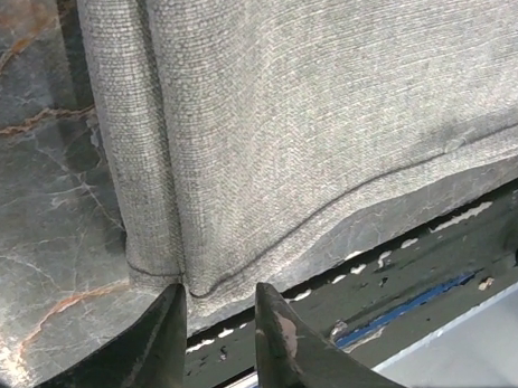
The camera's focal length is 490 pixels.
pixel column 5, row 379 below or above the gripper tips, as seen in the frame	below
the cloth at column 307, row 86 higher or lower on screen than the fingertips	higher
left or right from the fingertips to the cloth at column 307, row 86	right
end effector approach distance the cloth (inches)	1.9
